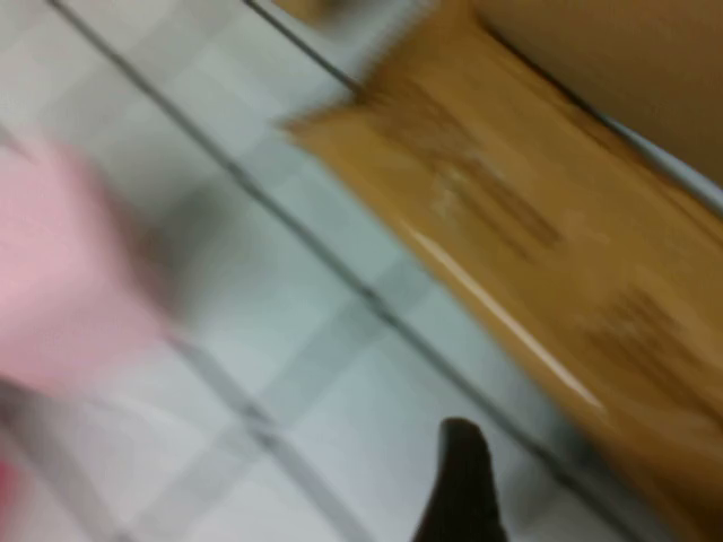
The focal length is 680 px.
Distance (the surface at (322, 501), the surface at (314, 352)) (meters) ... 0.034
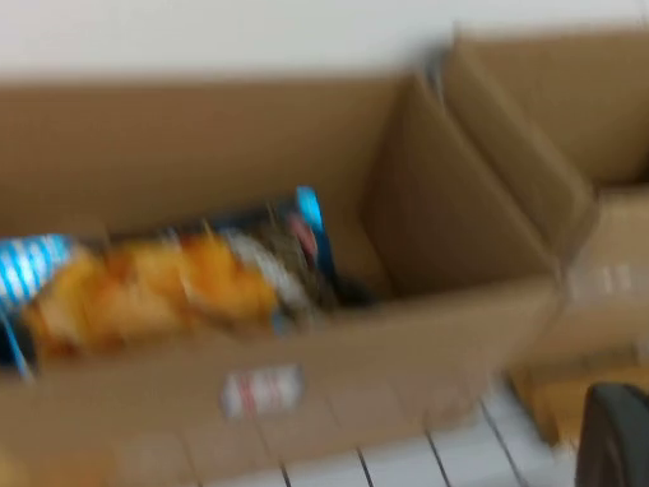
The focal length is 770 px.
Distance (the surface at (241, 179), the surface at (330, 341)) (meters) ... 0.219
